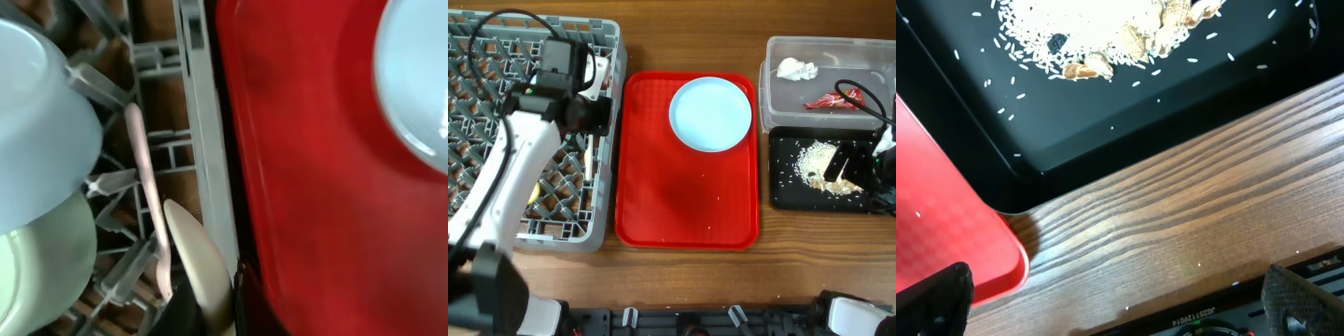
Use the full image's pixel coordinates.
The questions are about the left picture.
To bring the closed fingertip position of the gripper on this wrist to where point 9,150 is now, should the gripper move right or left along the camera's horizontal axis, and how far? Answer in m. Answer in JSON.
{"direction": "left", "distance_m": 0.085}

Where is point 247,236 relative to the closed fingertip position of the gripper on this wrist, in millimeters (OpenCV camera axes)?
(20, 19, 138)

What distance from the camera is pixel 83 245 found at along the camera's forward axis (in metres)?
0.174

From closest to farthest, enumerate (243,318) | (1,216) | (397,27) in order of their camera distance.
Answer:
(243,318)
(1,216)
(397,27)

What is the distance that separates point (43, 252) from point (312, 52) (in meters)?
0.222

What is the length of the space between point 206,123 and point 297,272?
0.162 m

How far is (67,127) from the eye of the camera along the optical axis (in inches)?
5.63

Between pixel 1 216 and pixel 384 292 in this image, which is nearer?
pixel 1 216

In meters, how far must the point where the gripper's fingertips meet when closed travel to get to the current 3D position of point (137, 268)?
0.095

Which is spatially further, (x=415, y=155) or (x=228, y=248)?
(x=415, y=155)

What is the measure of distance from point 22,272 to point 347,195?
21.9 centimetres

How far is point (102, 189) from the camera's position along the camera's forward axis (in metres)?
0.143

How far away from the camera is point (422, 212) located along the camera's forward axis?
245mm

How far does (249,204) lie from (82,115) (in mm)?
133

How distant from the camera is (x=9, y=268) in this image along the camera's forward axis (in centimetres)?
13.8

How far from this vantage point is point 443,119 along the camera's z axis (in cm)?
23.8

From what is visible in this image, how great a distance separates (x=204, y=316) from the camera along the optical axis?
0.234ft

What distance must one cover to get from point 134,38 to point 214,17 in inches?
2.40

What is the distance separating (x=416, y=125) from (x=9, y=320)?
0.954 ft

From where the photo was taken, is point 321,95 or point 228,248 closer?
point 228,248

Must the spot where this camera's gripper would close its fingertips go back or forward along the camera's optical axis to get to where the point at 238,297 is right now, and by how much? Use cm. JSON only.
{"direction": "back", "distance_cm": 2.5}

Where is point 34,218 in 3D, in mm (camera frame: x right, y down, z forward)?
(-89, 23, 141)

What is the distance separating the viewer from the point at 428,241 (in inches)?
9.69

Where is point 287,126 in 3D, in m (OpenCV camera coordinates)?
(0.049, -0.032, 0.236)

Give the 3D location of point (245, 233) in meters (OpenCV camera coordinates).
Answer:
(0.016, 0.050, 0.233)

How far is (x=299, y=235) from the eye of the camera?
0.789ft

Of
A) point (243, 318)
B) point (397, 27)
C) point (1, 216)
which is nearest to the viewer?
point (243, 318)
